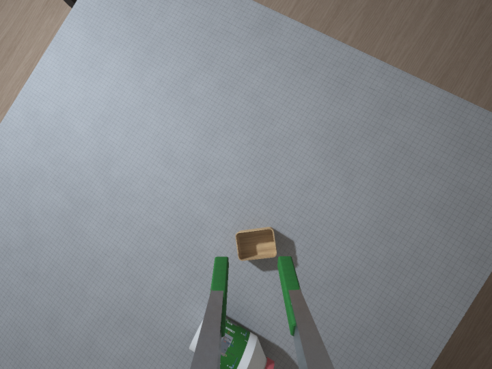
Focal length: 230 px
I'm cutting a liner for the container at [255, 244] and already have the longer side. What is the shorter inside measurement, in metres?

0.049

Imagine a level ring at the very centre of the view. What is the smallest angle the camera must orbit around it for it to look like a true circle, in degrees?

9

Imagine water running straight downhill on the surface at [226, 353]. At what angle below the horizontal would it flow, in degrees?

13

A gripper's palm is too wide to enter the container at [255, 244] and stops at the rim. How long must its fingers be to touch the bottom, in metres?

0.026

